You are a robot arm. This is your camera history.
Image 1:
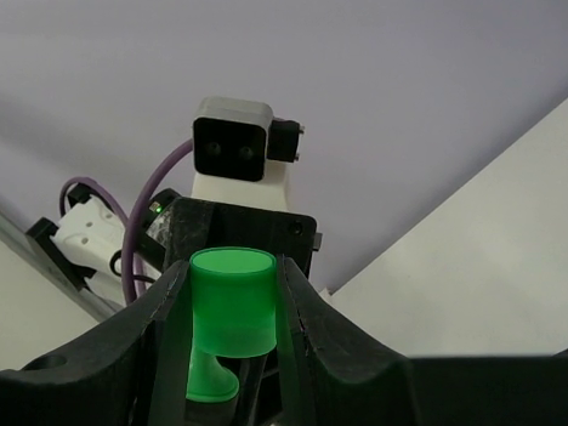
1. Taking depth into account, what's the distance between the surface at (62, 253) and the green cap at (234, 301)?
About 0.433 meters.
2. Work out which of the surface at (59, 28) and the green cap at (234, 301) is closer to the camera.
The green cap at (234, 301).
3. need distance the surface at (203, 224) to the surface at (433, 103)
About 0.569 meters.
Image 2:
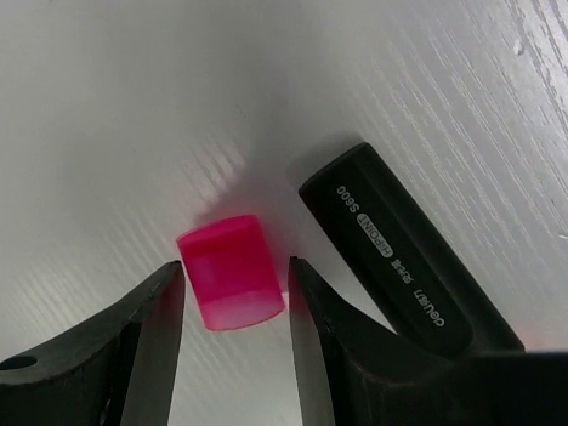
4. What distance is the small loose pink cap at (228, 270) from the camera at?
About 0.140 meters.
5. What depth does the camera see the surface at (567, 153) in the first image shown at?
About 0.605 meters.
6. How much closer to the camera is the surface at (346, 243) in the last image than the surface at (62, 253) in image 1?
0.364 meters.
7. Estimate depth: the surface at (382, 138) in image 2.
About 0.133 meters.
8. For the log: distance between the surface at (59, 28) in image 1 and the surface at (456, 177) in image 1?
About 0.639 meters.
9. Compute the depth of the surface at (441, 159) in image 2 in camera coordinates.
About 0.132 meters.
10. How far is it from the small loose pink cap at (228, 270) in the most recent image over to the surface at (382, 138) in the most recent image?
About 0.057 meters.
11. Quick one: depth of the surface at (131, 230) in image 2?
About 0.160 meters.
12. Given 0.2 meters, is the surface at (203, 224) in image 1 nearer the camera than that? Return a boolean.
False
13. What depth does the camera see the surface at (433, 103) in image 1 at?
About 0.722 meters.
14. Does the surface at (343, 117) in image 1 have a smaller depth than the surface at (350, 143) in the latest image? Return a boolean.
False
